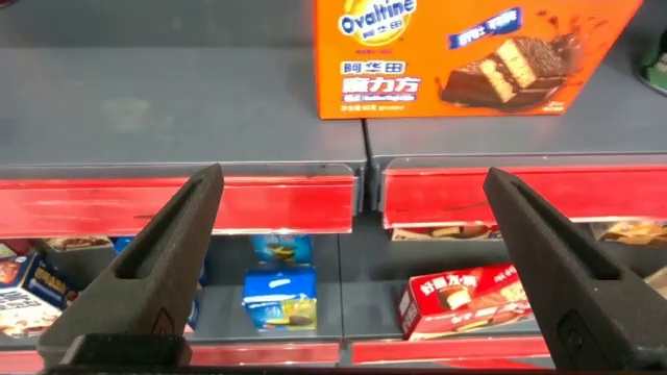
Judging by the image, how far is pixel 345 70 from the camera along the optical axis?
21.1 centimetres

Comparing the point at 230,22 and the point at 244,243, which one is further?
the point at 244,243

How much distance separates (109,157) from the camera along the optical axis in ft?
0.719

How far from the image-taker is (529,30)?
0.639 feet

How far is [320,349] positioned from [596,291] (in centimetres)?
53.5

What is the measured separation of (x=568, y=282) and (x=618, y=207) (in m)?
0.206

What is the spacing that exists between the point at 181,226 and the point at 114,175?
16.1cm

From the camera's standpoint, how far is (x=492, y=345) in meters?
0.545

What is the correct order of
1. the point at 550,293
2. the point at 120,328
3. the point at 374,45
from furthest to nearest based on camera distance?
the point at 374,45 > the point at 550,293 > the point at 120,328

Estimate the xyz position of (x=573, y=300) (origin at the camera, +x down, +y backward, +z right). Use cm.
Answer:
(2.6, -7.7, 5.5)

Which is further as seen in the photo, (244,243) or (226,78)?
(244,243)

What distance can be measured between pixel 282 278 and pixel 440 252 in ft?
1.022

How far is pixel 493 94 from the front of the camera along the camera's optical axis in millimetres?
230

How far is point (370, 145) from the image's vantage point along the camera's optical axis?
22.7 cm

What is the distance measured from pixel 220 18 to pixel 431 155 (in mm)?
255

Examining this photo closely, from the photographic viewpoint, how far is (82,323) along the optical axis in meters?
0.065

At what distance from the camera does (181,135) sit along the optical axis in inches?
9.16

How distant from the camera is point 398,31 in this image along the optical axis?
0.193 m

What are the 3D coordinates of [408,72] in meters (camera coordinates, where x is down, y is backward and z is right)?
(-0.072, -0.214, 0.048)

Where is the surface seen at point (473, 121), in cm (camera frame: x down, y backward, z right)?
(-4.7, -24.2, 10.1)

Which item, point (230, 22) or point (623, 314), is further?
point (230, 22)

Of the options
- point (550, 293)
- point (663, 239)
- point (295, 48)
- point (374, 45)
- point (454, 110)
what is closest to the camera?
point (550, 293)

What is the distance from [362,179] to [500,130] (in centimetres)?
10.4
